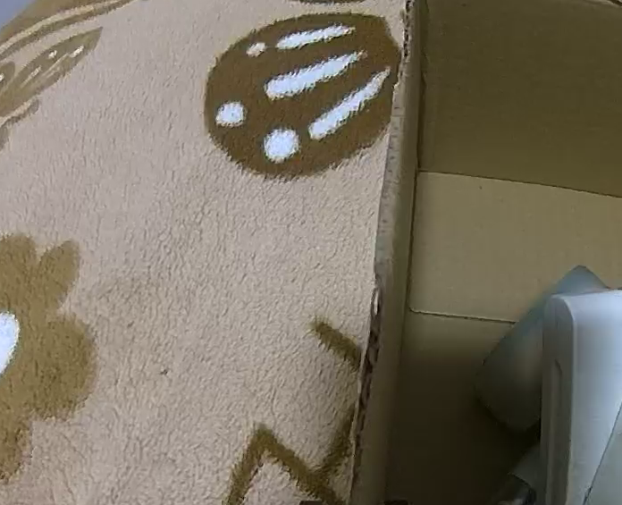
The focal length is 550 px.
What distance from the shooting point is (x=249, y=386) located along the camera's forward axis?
201 mm

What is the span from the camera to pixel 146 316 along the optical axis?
224 mm

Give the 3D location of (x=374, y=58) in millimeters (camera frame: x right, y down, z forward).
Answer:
(31, -104, 279)

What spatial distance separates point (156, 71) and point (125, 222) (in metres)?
0.109

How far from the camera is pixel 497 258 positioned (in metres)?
0.213

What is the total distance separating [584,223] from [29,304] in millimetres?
253

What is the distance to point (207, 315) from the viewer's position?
21.9 cm

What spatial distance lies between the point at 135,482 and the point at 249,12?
0.897ft

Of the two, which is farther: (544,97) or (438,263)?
(438,263)

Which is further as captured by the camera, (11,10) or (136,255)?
(11,10)

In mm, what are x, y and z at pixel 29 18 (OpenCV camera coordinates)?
(-250, -224, 420)

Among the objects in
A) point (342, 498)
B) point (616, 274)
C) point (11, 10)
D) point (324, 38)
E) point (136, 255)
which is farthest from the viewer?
point (11, 10)

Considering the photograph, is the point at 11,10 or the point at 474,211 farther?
the point at 11,10

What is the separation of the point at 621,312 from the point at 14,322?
0.248 meters

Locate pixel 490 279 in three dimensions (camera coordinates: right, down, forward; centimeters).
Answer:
(7.0, 0.9, 20.9)

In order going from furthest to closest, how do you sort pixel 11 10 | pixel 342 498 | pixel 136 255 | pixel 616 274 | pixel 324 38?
pixel 11 10 > pixel 324 38 > pixel 136 255 > pixel 616 274 > pixel 342 498

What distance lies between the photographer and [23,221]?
269mm

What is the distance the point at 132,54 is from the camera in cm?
32.6

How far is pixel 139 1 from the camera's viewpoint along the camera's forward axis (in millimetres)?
370

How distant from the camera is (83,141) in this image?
29.0 cm

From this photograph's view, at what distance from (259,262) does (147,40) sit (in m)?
0.197

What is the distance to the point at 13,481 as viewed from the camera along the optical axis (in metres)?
0.195

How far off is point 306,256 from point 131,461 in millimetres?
107
